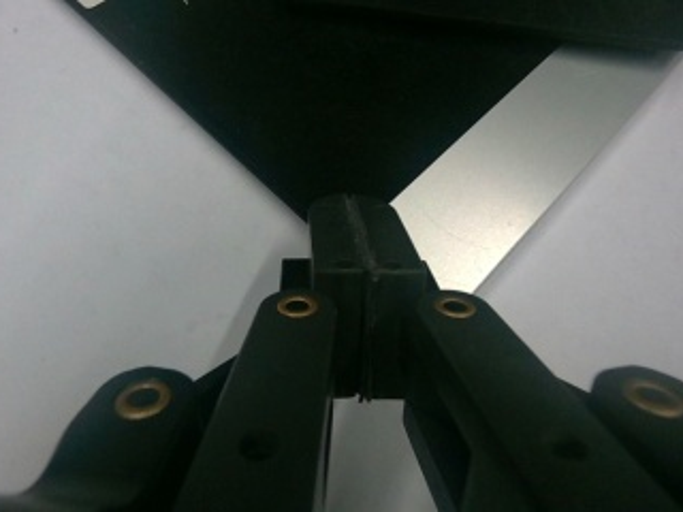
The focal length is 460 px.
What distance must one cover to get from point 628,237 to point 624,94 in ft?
0.167

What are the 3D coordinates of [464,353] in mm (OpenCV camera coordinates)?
(17, 13, 65)

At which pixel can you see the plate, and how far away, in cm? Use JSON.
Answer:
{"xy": [338, 97], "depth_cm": 12.4}

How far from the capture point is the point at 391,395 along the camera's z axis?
82mm

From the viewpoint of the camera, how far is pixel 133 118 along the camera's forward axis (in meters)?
0.122

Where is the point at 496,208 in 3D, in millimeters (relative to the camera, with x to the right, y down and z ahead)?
(41, -13, 125)

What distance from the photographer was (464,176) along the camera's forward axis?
128mm

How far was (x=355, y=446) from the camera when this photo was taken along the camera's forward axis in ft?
0.320

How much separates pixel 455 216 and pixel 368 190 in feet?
0.086

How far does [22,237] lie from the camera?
4.16 inches

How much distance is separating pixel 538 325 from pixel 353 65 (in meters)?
0.085

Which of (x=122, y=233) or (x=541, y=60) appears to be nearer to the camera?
(x=122, y=233)

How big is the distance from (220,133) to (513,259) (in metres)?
0.083

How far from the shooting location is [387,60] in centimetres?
13.3

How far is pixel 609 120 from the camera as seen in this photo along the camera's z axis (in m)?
0.142

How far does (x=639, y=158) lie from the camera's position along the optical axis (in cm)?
13.7

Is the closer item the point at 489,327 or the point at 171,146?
the point at 489,327

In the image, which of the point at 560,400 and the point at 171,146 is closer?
the point at 560,400
